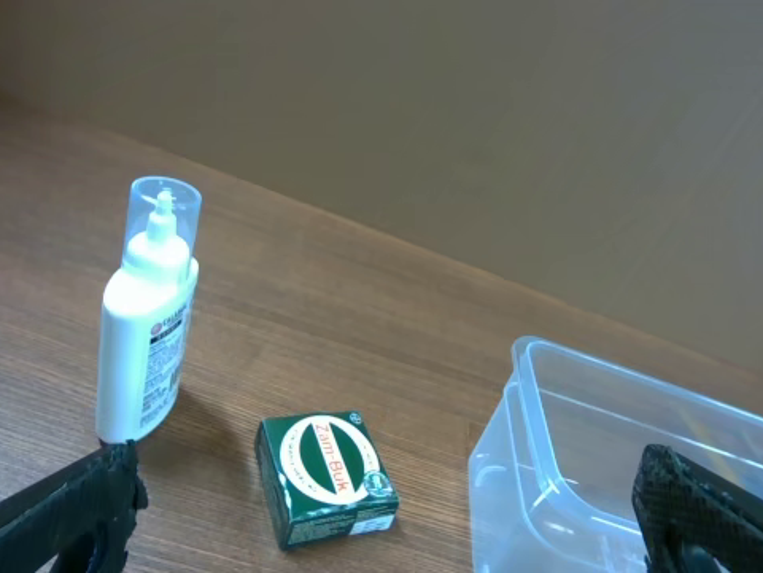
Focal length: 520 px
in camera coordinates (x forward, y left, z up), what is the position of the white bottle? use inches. [9.0, 4.2, 0.0]
